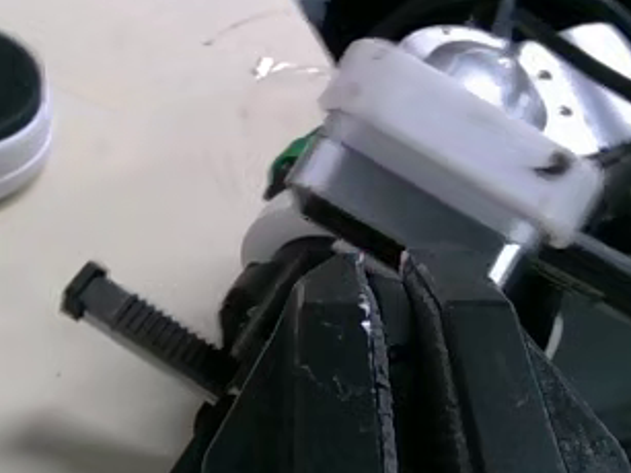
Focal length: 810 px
Estimate how far from the lens pixel x=350, y=352 is. Measure in m. Roughly is fine. Return JSON. -> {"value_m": 0.07}
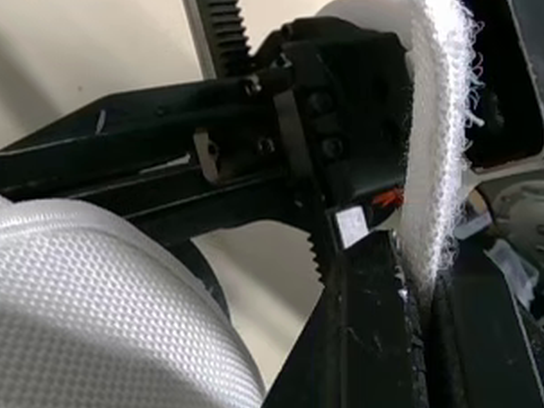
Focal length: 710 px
Estimate how far from the lens pixel x=81, y=367 is. Measure in m. Roughly is fine. Return JSON. -> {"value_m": 0.09}
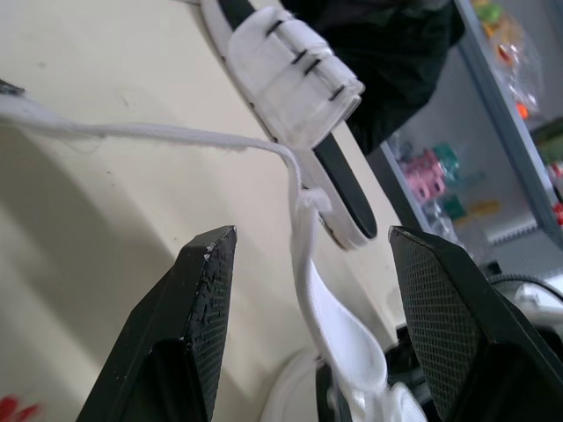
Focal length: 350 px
Estimate how far from the lens pixel x=108, y=94 is. Measure in m. Roughly is fine. Return JSON. -> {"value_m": 0.16}
